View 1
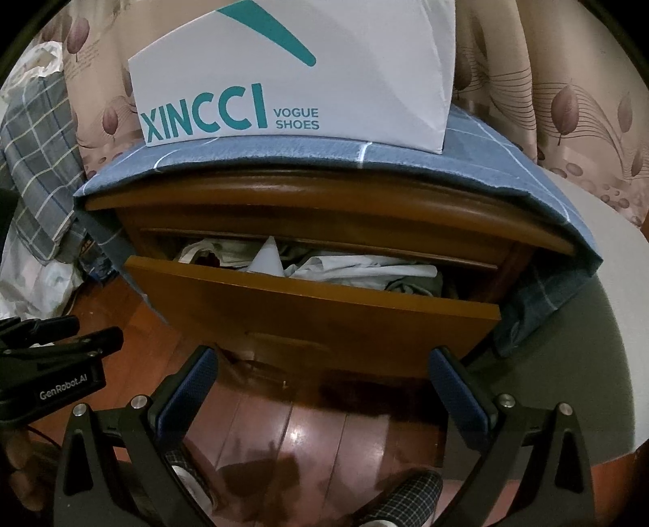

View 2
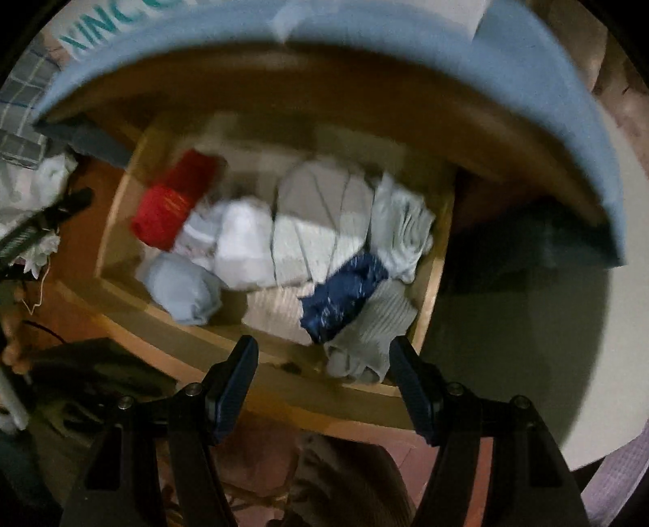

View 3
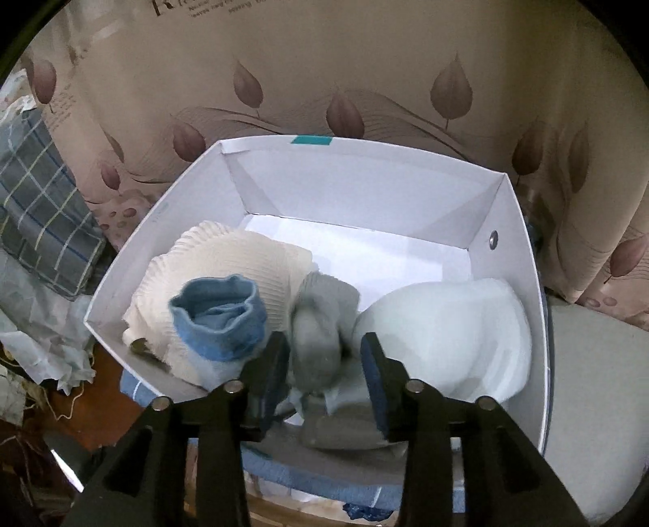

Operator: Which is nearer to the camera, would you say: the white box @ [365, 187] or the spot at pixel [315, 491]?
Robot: the spot at pixel [315, 491]
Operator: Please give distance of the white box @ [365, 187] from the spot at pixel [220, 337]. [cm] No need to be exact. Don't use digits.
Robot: nineteen centimetres
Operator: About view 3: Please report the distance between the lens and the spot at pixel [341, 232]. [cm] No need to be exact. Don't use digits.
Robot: twenty-nine centimetres
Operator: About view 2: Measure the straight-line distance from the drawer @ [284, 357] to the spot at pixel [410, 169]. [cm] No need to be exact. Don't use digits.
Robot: twenty-five centimetres
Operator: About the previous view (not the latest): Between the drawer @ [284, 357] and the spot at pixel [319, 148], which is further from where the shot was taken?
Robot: the spot at pixel [319, 148]
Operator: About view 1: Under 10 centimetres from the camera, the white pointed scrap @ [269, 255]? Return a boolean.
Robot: false
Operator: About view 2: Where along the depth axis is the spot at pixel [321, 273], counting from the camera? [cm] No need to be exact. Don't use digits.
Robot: twenty-three centimetres
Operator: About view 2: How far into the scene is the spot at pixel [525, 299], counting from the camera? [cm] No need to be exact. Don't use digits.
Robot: seventeen centimetres
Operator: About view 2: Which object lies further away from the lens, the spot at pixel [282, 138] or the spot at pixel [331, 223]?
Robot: the spot at pixel [282, 138]
